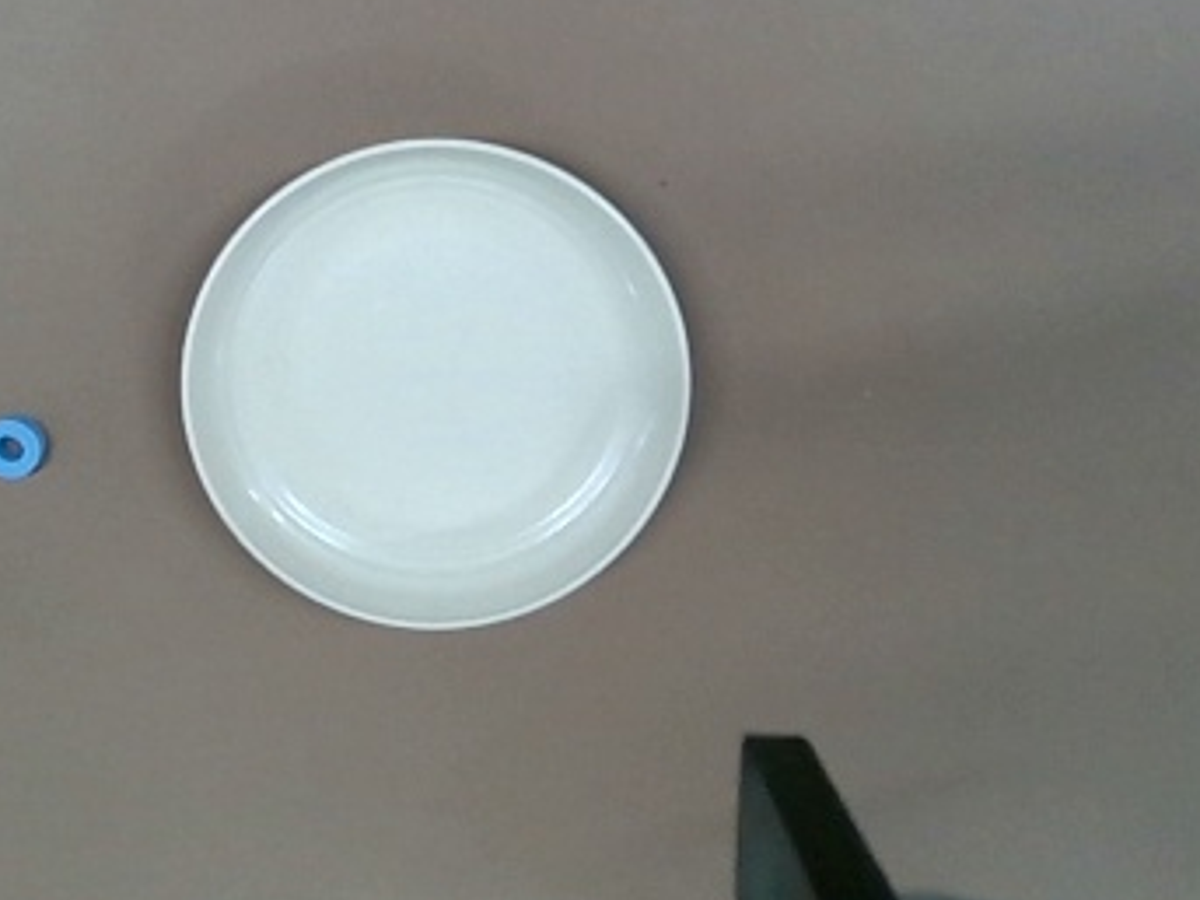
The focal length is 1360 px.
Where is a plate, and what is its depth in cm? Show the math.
Location: (439, 351)
Endpoints: (183, 385), (687, 385)
Size in the image = 687 - 183 = 504 px
True size: about 19.6 cm
Distance from the camera = focal length * true size / size in the image = 1360 * 19.6 / 504 = 52.9 cm
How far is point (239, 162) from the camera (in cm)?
53.3
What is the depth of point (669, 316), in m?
0.52
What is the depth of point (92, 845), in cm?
59.1
